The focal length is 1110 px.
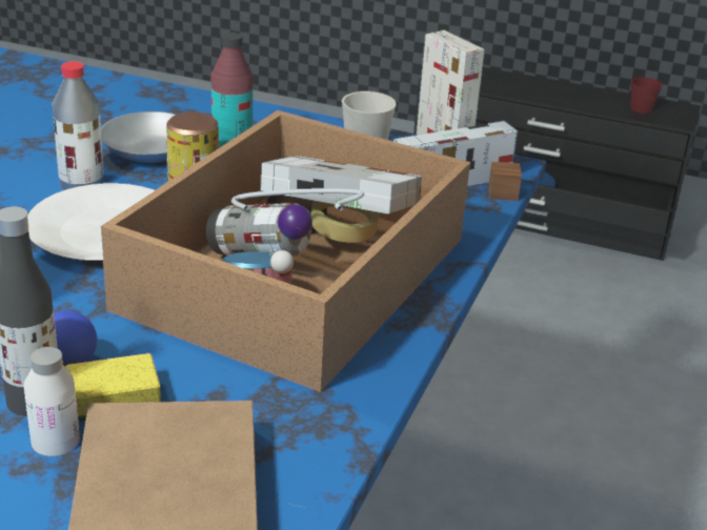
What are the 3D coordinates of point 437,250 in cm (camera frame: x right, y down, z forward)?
(11.0, -1.9, 147.1)

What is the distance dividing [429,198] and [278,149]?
1.013 feet

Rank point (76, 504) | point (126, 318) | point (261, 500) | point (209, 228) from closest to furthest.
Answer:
point (76, 504)
point (261, 500)
point (126, 318)
point (209, 228)

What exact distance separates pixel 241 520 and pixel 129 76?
1.166 m

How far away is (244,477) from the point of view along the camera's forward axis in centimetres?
106.1

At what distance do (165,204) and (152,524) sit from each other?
0.494 metres

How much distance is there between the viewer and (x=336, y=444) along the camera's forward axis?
3.844 ft

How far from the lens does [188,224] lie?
1.448m

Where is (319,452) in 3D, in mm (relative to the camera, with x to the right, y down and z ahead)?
(-36, 196, 1159)

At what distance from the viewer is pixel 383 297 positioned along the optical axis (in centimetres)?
133.8

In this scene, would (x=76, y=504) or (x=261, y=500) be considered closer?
(x=76, y=504)

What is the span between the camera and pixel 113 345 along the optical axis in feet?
4.255

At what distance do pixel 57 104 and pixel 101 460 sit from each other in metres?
0.651

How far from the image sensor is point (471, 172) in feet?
5.511

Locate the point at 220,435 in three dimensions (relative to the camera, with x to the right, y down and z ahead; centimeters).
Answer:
(-13.3, 17.1, 111.0)

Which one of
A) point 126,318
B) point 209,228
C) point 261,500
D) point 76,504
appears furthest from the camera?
point 209,228

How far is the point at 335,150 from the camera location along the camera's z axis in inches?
61.79

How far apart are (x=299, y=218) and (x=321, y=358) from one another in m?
0.199

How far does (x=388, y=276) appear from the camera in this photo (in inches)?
52.50

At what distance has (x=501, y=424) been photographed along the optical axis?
2593 mm

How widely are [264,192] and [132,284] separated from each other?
236 millimetres

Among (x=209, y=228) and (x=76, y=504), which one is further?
(x=209, y=228)
